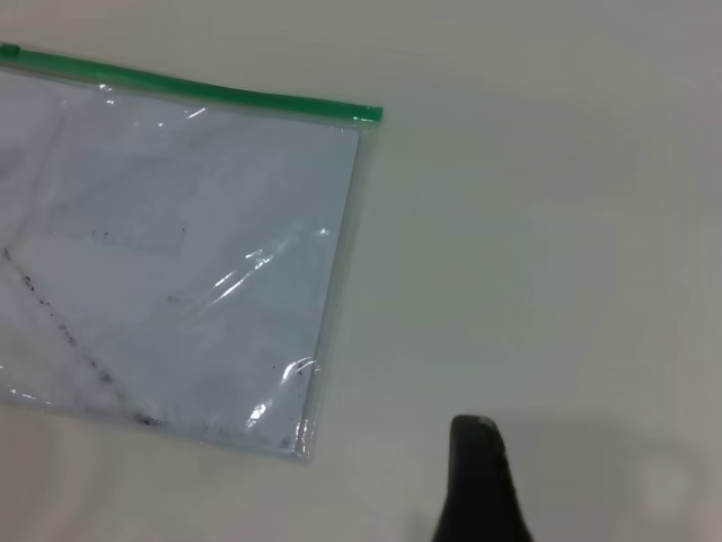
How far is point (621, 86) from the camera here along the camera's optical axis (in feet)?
1.523

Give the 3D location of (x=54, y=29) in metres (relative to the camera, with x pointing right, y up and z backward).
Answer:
(-0.220, 0.181, -0.508)

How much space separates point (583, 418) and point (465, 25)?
277 millimetres

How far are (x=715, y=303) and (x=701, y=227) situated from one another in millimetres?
49

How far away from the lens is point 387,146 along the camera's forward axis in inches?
18.34

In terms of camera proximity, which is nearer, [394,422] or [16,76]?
[394,422]

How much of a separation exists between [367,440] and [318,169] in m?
0.182

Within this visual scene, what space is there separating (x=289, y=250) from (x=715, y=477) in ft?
0.949

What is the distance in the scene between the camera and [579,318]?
0.427 m

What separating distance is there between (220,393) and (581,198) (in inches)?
10.34

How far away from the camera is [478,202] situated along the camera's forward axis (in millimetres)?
451

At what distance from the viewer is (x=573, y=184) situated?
1.474 feet

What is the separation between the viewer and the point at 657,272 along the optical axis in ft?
1.414

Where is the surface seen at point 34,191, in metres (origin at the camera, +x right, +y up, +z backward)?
(-0.220, 0.059, -0.476)

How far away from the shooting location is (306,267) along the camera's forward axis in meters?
0.448

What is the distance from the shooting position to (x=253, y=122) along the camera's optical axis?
477 millimetres

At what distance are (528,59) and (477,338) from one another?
19.8cm

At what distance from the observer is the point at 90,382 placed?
17.30 inches

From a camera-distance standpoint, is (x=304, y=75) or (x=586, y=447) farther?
(x=304, y=75)

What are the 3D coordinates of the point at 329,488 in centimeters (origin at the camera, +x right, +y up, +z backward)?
(-1.5, -12.7, -41.3)
